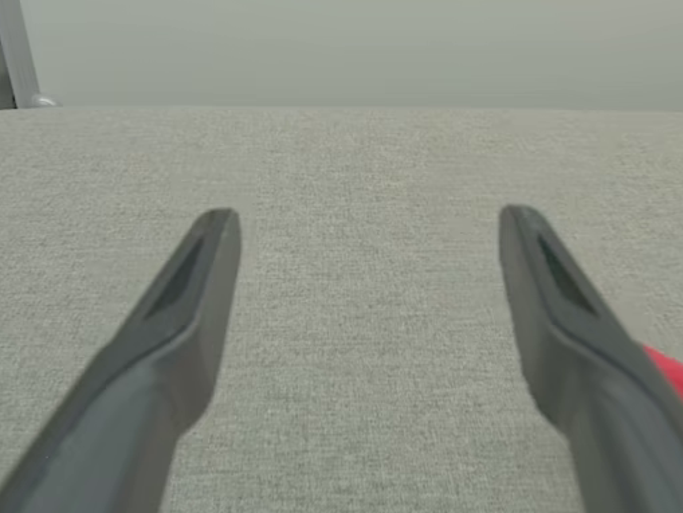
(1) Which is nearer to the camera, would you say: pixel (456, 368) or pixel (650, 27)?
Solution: Pixel (456, 368).
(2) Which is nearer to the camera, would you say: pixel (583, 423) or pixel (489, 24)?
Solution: Pixel (583, 423).
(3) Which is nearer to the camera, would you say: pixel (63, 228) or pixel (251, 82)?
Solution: Pixel (63, 228).
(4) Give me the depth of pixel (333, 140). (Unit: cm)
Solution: 41.8 centimetres.
